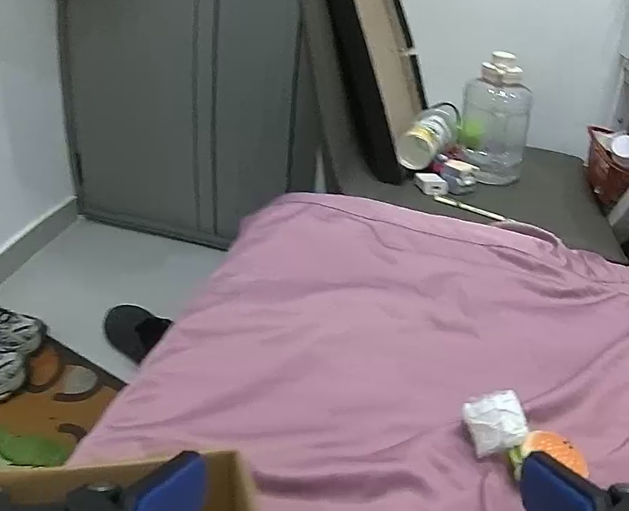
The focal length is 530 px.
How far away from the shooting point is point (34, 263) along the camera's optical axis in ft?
4.50

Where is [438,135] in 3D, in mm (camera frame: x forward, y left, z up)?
(881, -209, 212)

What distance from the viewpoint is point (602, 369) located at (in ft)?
1.42

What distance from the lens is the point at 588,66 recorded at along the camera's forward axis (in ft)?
3.09

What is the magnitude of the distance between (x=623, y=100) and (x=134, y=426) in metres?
1.03

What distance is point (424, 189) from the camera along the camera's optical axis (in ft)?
2.68

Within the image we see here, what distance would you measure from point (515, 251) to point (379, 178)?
322 mm

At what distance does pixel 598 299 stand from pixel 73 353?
40.82 inches

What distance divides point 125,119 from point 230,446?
124.3cm

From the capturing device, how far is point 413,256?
56.7 centimetres

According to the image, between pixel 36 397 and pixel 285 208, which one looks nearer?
pixel 285 208

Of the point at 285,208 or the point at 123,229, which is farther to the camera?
the point at 123,229

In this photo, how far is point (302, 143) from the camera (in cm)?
125.1

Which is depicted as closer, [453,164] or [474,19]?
[453,164]

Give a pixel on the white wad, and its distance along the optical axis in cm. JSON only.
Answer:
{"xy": [495, 423], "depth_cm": 34.7}

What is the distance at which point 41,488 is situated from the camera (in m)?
0.23

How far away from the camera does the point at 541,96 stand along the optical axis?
1016 mm

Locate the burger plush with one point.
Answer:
(565, 452)

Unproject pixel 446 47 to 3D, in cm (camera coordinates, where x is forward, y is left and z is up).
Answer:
(104.3, -26.8, 45.3)
